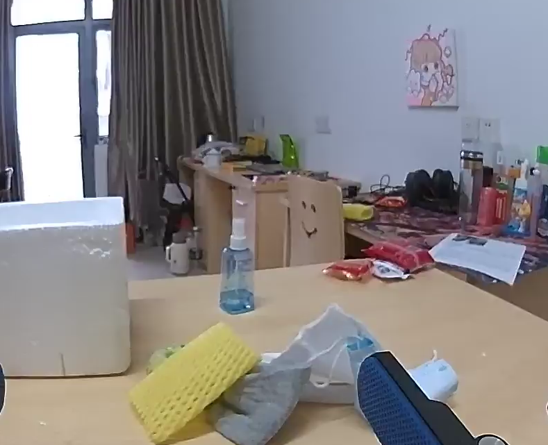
**Question:** Compare the spot at pixel [480, 222] with the spot at pixel [328, 39]: which one is closer to the camera?
**Answer:** spot at pixel [480, 222]

**Question:** Out of the spot at pixel [349, 175] and the spot at pixel [214, 187], which is closer in?
**Answer:** spot at pixel [349, 175]

**Question:** If I drew a straight line from the spot at pixel [448, 36] to the spot at pixel [17, 178], how long would it be in m?
**Answer:** 3.45

**Question:** Is the separation between the spot at pixel [76, 29] and the camera under 5 m? Yes or no?
**Answer:** yes

**Question:** which is deeper the spot at pixel [448, 36] or the spot at pixel [17, 178]
**Answer:** spot at pixel [17, 178]

